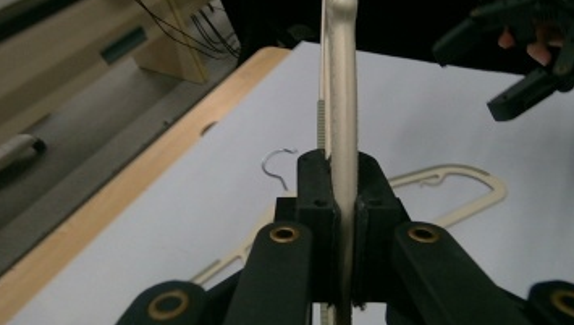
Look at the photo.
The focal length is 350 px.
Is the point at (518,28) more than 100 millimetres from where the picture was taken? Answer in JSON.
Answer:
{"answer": true}
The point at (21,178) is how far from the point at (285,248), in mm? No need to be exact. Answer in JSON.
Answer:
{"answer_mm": 1960}
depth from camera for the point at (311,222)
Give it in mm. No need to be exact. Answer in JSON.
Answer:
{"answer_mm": 81}
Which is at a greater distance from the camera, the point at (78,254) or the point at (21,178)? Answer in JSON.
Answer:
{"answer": "point at (21,178)"}
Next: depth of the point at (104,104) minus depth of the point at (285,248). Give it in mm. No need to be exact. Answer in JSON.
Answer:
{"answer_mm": 1836}
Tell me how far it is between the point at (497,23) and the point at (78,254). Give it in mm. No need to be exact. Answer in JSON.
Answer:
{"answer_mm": 538}
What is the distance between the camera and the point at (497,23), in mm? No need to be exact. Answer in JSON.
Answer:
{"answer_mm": 277}
